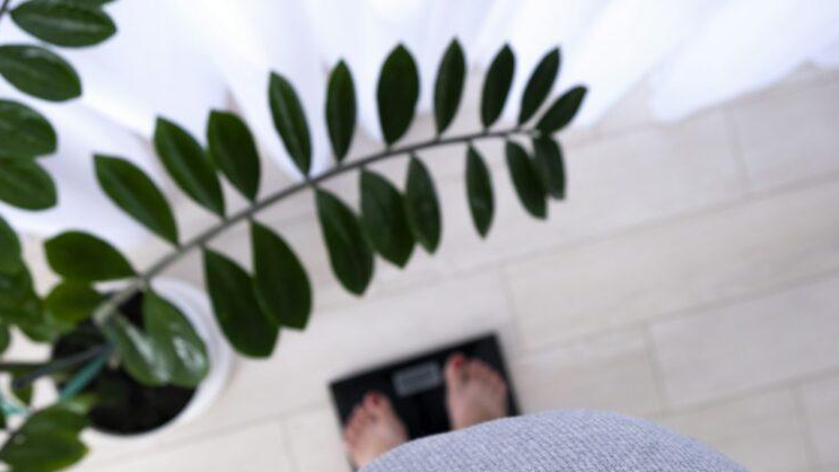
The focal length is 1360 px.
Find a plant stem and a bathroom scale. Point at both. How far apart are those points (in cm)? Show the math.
Plant stem: pixel (273, 200), depth: about 144.0 cm
Bathroom scale: pixel (418, 384), depth: about 212.5 cm
Difference across the image: about 28.6 cm
Depth difference = 212.5 - 144.0 = 68.5 cm
Total distance = sqrt(difference across the image^2 + depth difference^2) = sqrt(28.6^2 + 68.5^2) = 74.2 cm
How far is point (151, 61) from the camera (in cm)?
153.7
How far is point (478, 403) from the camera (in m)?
2.045
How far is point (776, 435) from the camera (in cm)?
215.2
